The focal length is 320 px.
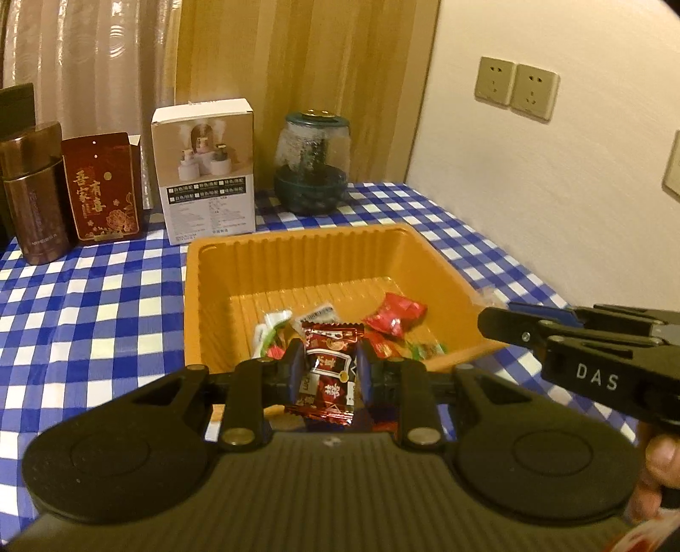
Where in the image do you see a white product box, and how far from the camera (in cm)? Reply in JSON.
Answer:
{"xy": [208, 170], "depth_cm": 37.7}

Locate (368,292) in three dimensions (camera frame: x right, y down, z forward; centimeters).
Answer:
(4.4, 2.9, 38.1)

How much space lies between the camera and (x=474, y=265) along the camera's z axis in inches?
18.22

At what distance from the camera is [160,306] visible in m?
0.317

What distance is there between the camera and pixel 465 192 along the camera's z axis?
0.577 meters

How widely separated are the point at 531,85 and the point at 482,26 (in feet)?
0.547

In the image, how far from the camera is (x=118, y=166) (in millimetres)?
341

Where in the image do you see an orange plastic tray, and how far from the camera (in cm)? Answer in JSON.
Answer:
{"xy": [298, 259], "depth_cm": 35.8}

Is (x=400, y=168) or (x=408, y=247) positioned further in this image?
(x=400, y=168)

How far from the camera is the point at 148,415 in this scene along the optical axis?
0.060 m

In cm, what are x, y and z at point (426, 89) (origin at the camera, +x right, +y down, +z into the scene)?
(20.8, -39.5, 59.8)

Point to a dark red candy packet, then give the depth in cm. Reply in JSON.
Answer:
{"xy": [330, 374], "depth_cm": 14.0}

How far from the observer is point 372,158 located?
2.129 ft

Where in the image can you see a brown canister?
(36, 200)

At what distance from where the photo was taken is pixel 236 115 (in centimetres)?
34.9

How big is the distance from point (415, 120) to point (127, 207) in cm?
59.4

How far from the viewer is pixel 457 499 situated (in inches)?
1.60

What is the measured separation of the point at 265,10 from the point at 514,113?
45.1 centimetres

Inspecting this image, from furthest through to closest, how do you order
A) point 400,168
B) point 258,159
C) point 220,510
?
point 400,168
point 258,159
point 220,510

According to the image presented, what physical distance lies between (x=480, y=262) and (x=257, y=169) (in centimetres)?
41.8

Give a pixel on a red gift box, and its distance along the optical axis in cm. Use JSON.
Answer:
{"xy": [104, 187], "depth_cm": 34.4}

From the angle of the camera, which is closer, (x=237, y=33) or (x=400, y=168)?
(x=237, y=33)
